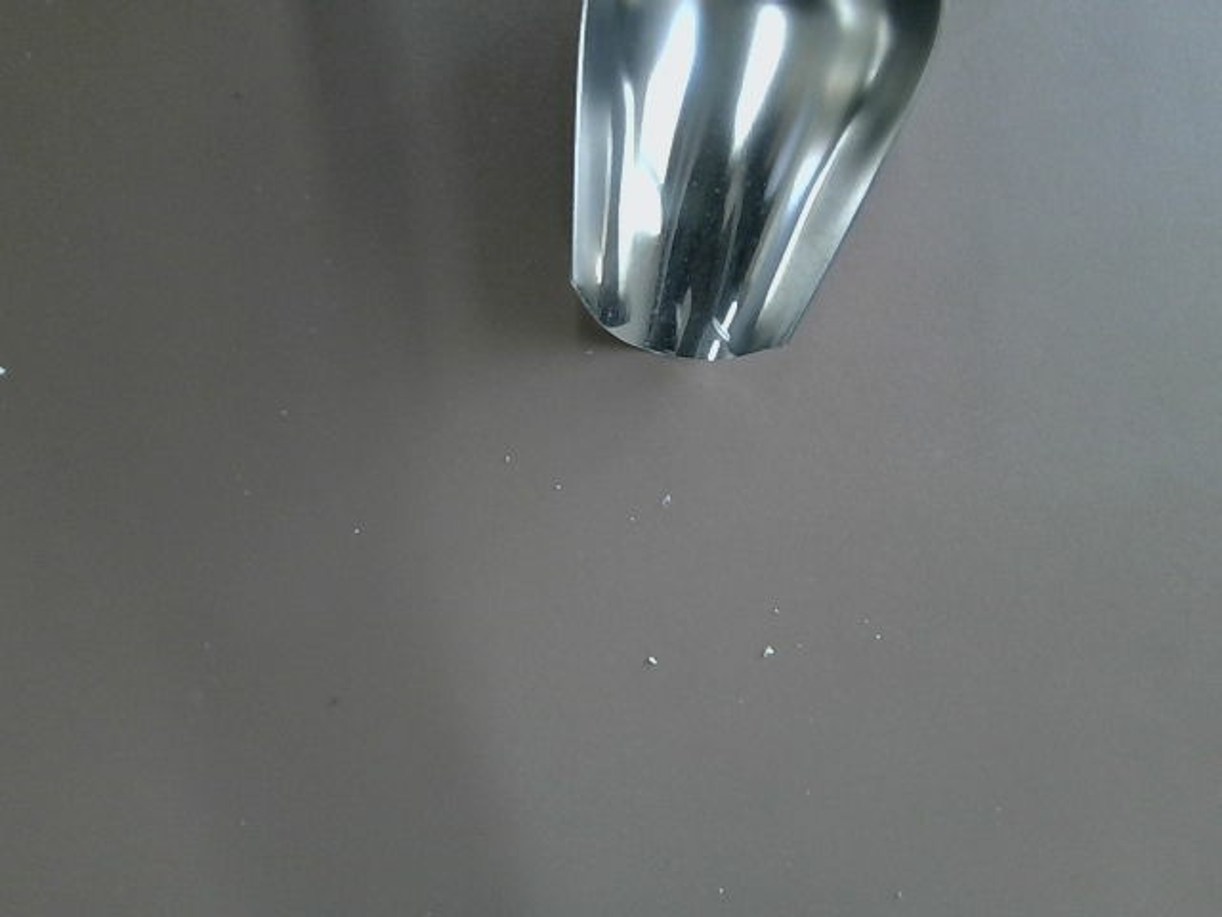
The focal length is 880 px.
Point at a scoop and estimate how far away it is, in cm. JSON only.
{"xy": [739, 119], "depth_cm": 25.8}
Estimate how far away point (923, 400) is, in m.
0.294
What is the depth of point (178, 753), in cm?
29.2
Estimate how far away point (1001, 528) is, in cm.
30.1
